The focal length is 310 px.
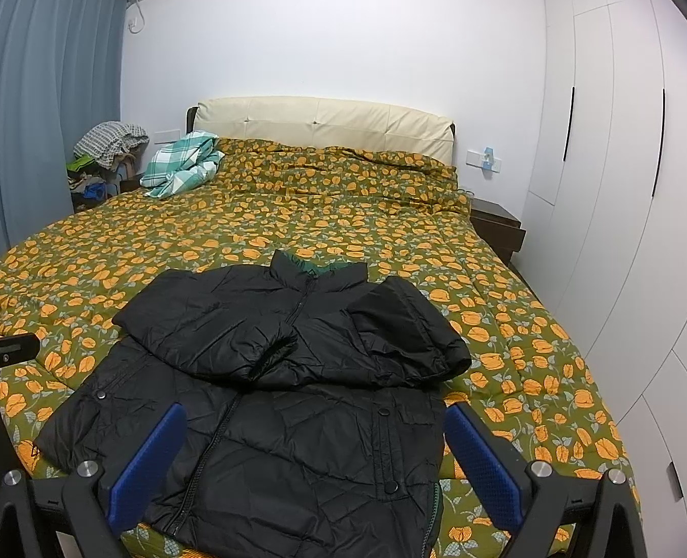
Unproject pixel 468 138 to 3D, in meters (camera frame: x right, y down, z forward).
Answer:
(0.830, -0.931, 1.786)

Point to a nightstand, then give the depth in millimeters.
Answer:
(498, 227), 1580 millimeters

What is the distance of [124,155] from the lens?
1777 millimetres

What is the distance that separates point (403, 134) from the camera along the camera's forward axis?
1660 millimetres

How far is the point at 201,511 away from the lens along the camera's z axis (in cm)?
20.4

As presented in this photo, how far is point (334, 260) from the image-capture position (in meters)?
0.802

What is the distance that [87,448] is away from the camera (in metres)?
0.226

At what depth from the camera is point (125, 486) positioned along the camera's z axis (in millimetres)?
52

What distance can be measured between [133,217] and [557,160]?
2279 millimetres

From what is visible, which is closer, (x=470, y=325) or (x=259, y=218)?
(x=470, y=325)

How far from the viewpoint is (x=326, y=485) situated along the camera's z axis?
0.265 m

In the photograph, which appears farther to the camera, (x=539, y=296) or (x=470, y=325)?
(x=539, y=296)

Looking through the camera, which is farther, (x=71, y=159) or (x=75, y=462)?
(x=71, y=159)

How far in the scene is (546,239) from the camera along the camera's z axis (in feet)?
5.374

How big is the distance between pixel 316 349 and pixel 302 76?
189.2 centimetres

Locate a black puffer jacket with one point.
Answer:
(290, 415)

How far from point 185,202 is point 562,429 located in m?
1.471

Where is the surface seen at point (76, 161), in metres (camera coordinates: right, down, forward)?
(-1.851, -0.906, 1.476)

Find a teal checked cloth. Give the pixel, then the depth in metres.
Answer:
(180, 166), 1.440 metres

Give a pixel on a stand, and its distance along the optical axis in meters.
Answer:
(122, 169), 1.827 meters

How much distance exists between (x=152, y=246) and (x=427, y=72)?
1.836 metres
